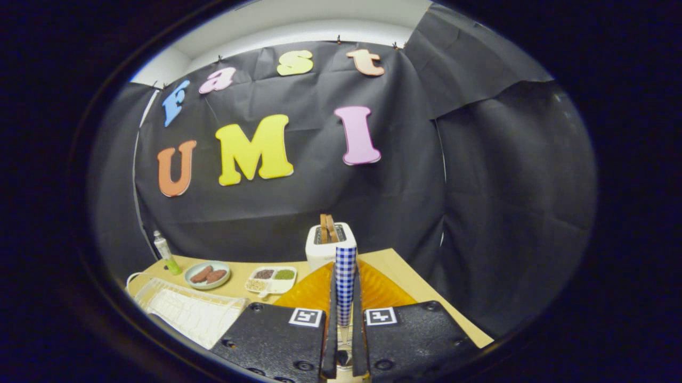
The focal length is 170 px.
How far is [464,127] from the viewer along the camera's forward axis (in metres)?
0.53

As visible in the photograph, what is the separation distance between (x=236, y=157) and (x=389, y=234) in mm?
781

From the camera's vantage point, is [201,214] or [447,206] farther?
[447,206]

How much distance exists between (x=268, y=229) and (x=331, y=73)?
2.948ft

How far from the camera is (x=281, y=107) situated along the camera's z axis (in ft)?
2.04

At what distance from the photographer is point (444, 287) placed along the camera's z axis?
0.71 metres

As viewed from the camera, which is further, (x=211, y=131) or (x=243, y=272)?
(x=211, y=131)

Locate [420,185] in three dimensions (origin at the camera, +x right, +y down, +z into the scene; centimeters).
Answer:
(34.4, -5.8, 74.4)

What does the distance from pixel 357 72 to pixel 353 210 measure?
0.80m

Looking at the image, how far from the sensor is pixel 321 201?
0.69 meters

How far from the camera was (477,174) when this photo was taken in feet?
1.72

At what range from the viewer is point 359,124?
2.231 feet

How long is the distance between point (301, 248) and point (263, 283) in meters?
0.29

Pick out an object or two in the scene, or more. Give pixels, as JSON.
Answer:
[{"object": "spoon", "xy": [345, 282]}]

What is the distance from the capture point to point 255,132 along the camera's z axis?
0.61 meters

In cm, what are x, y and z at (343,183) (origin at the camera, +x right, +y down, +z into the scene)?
(-0.8, -6.0, 69.7)

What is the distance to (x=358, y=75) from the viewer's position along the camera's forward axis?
65.9cm
